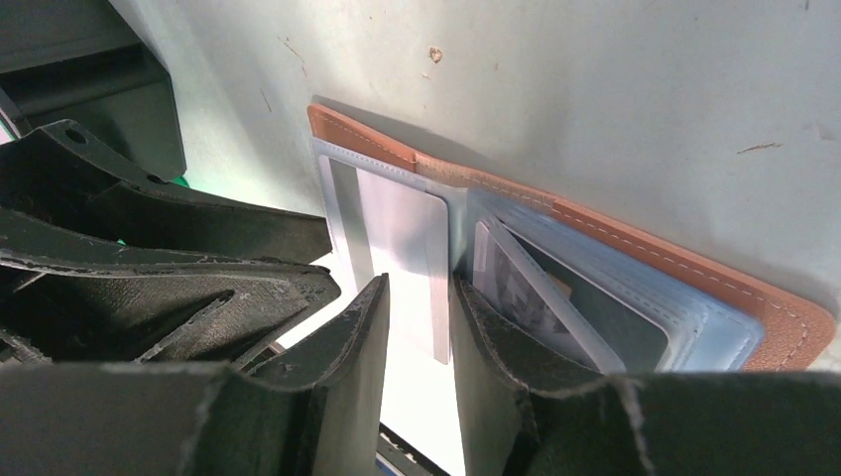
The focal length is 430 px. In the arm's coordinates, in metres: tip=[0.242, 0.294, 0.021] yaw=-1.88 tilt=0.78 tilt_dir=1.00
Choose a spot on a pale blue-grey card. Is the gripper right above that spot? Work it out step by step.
Pale blue-grey card: at (397, 232)
Spot straight below the gripper: (435, 274)
Gap right in the picture ≈ -0.018 m
Gap up in the picture ≈ 0.010 m
Picture right, in the arm's axes = (cos(yaw), sin(yaw)) = (cos(-1.88), sin(-1.88)) = (-0.304, -0.953)
Picture up, in the arm's axes = (-sin(yaw), cos(yaw)) = (0.953, -0.304)
Move = gap right × picture right + gap up × picture up = -0.018 × (-0.304, -0.953) + 0.010 × (0.953, -0.304) = (0.015, 0.014) m
New position = tip + move = (0.242, 0.294) + (0.015, 0.014) = (0.257, 0.308) m
Length of the move = √(0.015² + 0.014²) = 0.021 m
Lined up (within 0.02 m)? 0.021 ≥ 0.02, so no
